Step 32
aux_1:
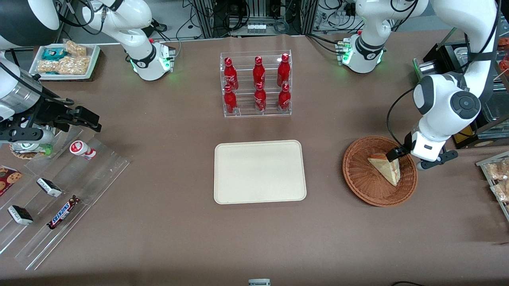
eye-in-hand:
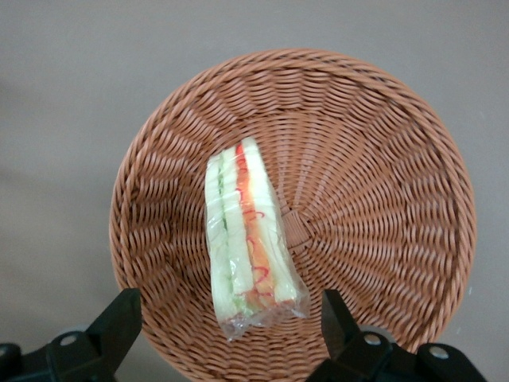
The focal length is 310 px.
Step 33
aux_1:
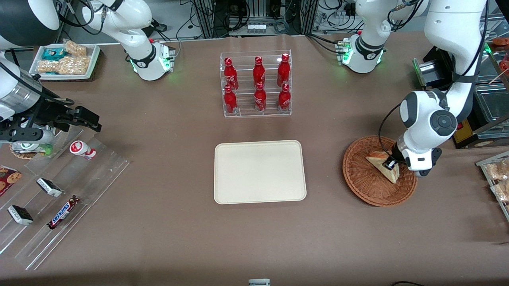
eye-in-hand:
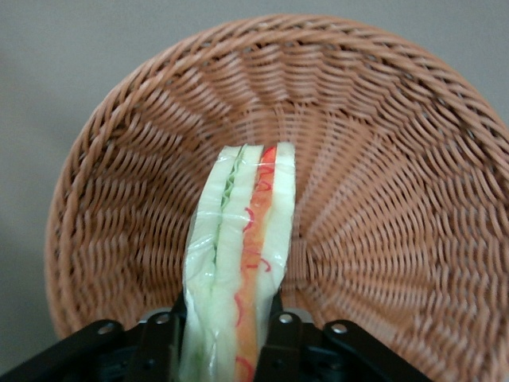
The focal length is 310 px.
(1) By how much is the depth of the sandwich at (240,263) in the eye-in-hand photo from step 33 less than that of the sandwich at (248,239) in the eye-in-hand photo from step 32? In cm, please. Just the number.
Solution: 5.9
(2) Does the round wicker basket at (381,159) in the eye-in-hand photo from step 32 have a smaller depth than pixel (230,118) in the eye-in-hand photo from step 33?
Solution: No.
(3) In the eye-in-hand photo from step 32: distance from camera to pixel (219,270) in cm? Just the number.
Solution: 19.4
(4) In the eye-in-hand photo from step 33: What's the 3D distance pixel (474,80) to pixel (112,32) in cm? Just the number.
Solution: 25.9
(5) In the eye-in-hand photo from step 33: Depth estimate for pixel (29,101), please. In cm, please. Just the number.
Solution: 22.6
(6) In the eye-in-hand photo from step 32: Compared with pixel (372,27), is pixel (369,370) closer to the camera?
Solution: Yes.
